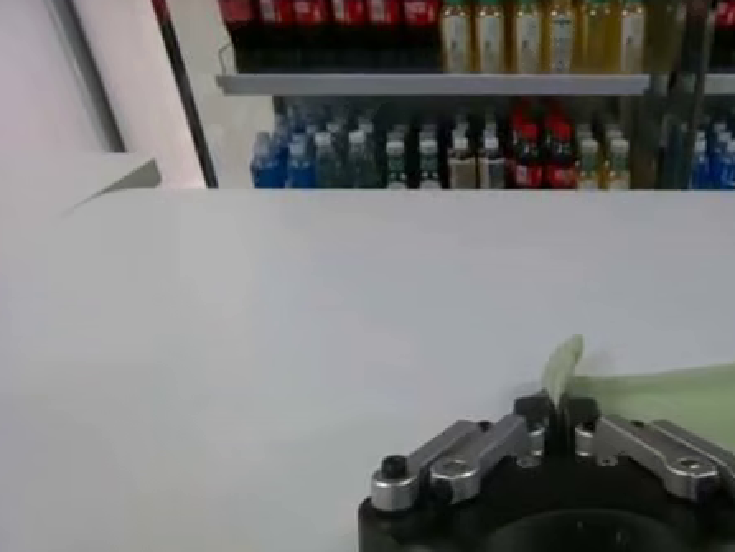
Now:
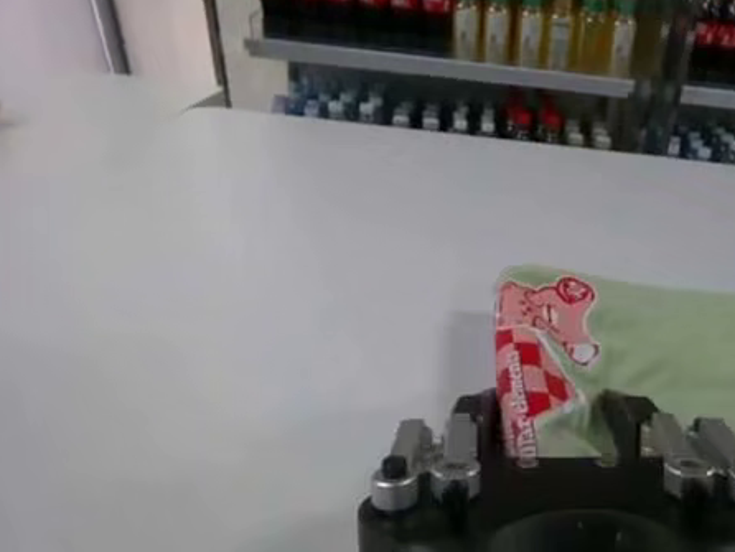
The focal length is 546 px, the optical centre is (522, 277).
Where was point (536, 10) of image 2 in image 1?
[532, 9]
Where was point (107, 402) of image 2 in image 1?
out of view
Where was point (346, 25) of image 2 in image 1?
[325, 49]
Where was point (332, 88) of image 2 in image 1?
[319, 117]
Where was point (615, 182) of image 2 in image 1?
[666, 241]
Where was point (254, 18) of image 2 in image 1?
[224, 53]
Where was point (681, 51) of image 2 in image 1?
[701, 36]
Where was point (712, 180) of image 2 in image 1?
out of view
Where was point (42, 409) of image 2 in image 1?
out of view
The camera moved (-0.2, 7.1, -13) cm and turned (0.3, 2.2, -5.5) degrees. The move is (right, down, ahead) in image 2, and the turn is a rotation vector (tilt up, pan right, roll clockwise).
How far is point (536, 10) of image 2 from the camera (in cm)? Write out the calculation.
Match in image 1: (532, 9)
Lens distortion: small
Without the rotation = (532, 9) rotated by (-0.3, -2.2, 5.5) degrees = (536, 14)
Shift in y = 14 - 10 = 4 px, too small to triangulate
Depth by eye ≈ 122.8 cm
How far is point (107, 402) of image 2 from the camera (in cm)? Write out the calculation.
Match in image 1: out of view, so can't triangulate
Depth by eye ≈ 21.3 cm
